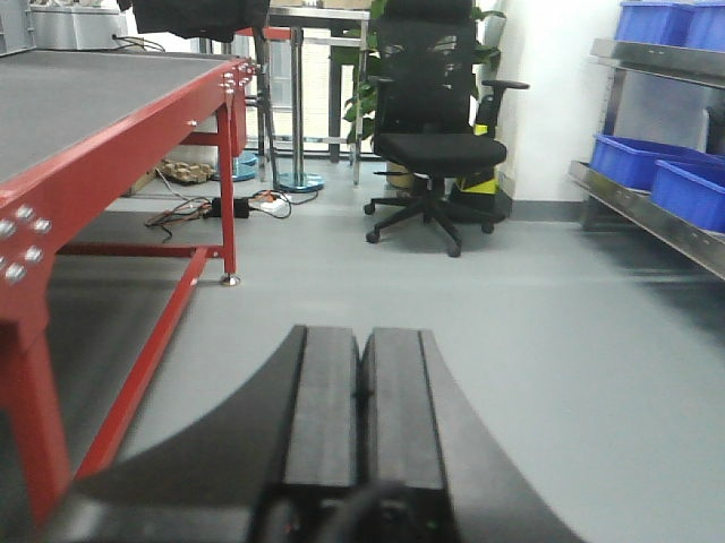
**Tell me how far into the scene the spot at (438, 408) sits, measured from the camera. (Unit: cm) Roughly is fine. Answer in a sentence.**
The estimated depth of the spot at (438, 408) from the camera is 9 centimetres.

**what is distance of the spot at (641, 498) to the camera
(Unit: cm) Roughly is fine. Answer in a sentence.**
The camera is separated from the spot at (641, 498) by 121 centimetres.

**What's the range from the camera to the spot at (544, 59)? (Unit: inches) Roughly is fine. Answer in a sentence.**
Along the camera's viewing axis, the spot at (544, 59) is 104 inches out.

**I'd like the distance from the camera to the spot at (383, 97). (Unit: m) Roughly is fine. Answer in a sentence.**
The spot at (383, 97) is at a depth of 2.58 metres.

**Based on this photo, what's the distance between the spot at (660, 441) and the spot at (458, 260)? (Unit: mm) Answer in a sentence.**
The distance of the spot at (660, 441) from the spot at (458, 260) is about 1148 millimetres.

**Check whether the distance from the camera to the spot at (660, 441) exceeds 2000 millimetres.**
no

